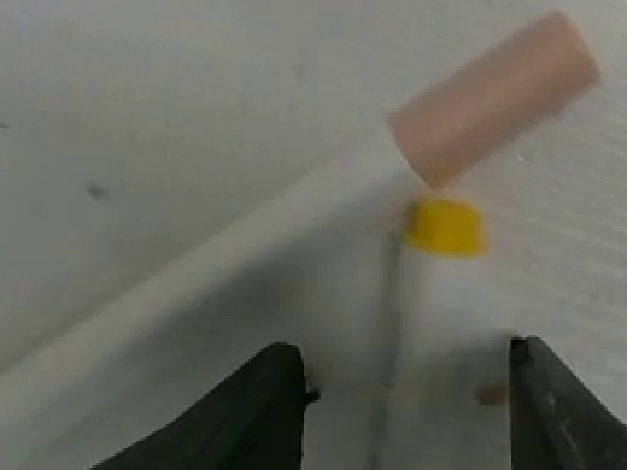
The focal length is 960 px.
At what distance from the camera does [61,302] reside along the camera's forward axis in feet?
0.528

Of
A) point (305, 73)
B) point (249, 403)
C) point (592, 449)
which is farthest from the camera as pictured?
point (305, 73)

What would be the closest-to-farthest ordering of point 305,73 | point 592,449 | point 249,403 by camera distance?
point 592,449, point 249,403, point 305,73

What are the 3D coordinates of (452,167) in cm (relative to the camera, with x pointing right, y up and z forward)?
(2.1, 1.0, 14.4)

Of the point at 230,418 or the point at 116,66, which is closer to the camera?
the point at 230,418

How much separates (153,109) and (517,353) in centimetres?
6.7

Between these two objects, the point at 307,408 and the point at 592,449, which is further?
the point at 307,408

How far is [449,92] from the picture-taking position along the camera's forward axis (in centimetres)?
14.3

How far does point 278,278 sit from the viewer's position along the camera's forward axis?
0.152m

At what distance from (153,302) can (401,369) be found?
0.135ft

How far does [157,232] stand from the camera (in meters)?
0.156

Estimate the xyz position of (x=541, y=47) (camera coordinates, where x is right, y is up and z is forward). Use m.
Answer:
(0.034, 0.028, 0.139)

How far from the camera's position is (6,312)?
16.3 centimetres

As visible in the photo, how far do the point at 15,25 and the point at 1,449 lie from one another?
70 mm

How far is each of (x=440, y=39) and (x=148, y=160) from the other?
0.162ft

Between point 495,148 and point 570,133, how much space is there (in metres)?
0.011

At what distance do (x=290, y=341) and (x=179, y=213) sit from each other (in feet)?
0.088

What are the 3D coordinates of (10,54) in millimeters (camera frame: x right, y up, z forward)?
(-47, 28, 155)

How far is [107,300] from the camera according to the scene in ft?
0.524

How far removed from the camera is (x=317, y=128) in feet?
0.485

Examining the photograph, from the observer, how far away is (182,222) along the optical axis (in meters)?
0.155

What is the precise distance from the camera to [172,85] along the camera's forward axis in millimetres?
151

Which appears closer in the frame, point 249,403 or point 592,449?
point 592,449
